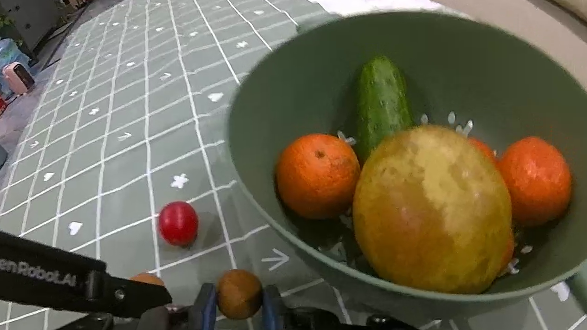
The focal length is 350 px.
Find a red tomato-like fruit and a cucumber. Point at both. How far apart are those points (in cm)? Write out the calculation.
Red tomato-like fruit: pixel (179, 223), depth ≈ 21.3 cm
Cucumber: pixel (381, 107), depth ≈ 18.0 cm
Offset across the image ≈ 13.6 cm
Depth offset = 21.3 - 18.0 = 3.3 cm
Straight-line distance = √(offset across the image² + depth offset²) = √(13.6² + 3.3²) = 14.0 cm
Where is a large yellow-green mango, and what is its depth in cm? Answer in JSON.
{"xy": [432, 209], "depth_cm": 9.5}
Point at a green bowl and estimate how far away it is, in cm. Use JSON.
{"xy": [455, 51], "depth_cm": 18.1}
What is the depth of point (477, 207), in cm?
8.9
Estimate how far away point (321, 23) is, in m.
0.19
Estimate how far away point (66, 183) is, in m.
0.31
